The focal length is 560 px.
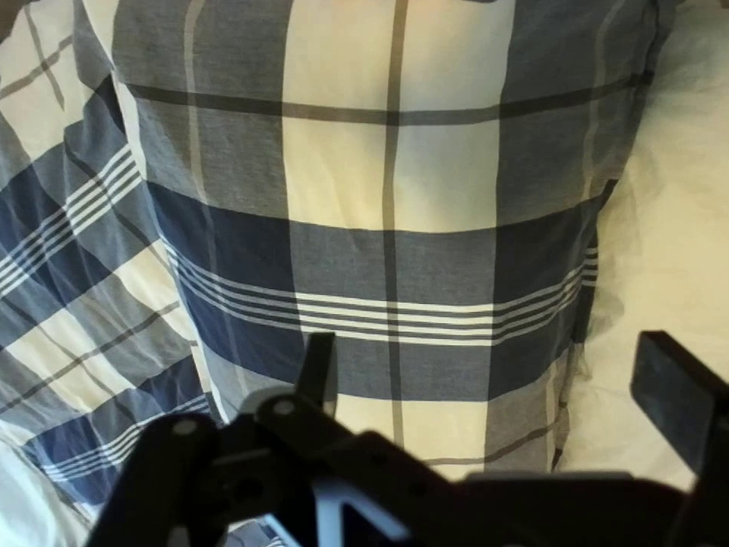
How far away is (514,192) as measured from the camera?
38.1 centimetres

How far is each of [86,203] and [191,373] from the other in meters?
0.29

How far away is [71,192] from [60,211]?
3.7cm

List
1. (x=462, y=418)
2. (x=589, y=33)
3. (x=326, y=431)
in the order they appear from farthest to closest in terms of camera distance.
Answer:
(x=462, y=418), (x=589, y=33), (x=326, y=431)

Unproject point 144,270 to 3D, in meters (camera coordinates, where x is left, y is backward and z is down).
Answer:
(0.271, -0.696, -0.004)

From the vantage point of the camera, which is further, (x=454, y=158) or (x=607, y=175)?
(x=607, y=175)

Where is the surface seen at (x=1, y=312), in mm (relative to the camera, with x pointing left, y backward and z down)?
(532, -835, 58)

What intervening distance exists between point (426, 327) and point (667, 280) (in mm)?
193

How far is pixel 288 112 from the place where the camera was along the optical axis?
382 millimetres

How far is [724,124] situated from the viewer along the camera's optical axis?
1.256 ft

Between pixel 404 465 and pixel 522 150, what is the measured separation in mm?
319

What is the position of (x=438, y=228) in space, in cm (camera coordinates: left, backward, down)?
(-5.2, -38.9, -3.2)

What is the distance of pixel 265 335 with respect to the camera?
47.7cm

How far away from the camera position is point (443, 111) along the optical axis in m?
0.36

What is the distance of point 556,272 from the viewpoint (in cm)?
41.8

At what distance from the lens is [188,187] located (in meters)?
0.44

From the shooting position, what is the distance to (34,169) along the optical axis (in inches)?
26.11

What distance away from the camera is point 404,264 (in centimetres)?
40.8

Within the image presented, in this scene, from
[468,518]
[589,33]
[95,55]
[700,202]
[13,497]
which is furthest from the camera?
[13,497]

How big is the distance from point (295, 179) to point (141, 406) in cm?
64.8

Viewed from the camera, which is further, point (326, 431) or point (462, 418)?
point (462, 418)

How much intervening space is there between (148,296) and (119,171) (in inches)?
6.97

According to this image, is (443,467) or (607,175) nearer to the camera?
(607,175)
